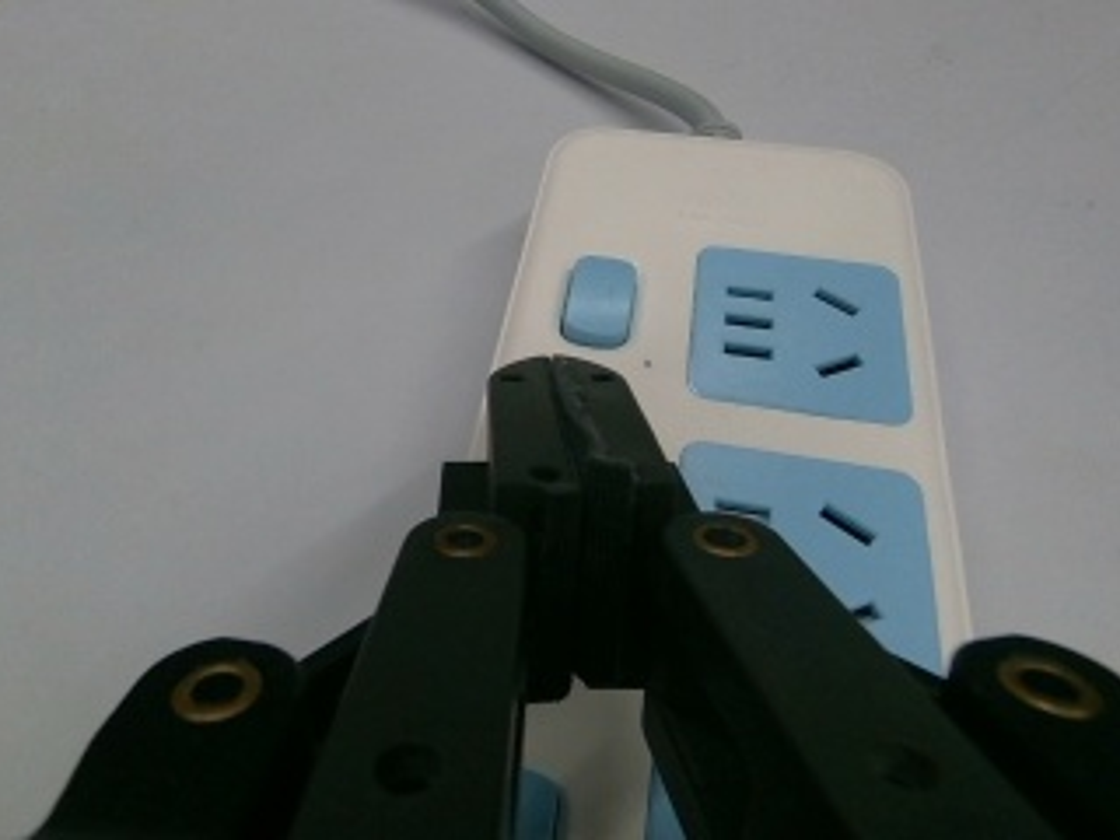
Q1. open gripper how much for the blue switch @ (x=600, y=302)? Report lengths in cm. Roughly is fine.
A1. About 1 cm across.

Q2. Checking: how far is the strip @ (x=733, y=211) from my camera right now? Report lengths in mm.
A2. It's about 143 mm away.

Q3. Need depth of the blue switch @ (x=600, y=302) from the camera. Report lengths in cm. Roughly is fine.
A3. Its depth is about 13 cm.

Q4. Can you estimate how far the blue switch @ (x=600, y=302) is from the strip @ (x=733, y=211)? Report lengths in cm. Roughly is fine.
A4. roughly 4 cm

